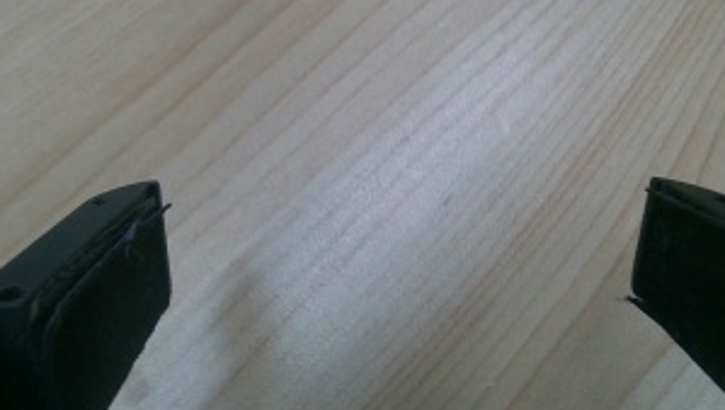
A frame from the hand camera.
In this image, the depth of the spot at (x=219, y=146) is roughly 139 mm.
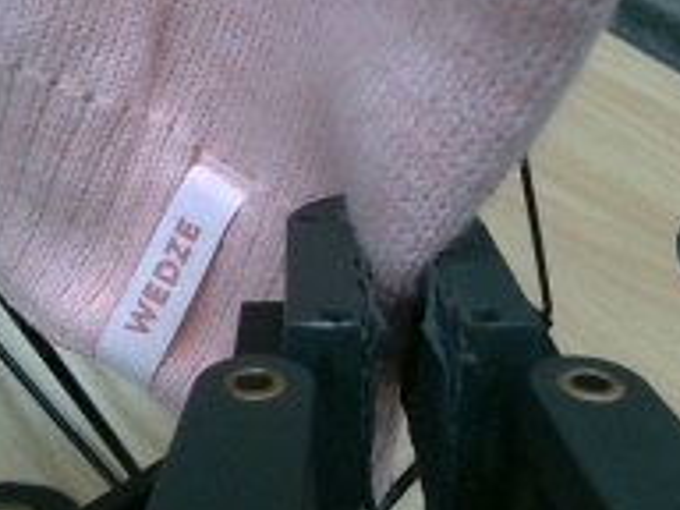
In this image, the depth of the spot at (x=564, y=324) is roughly 309 mm.
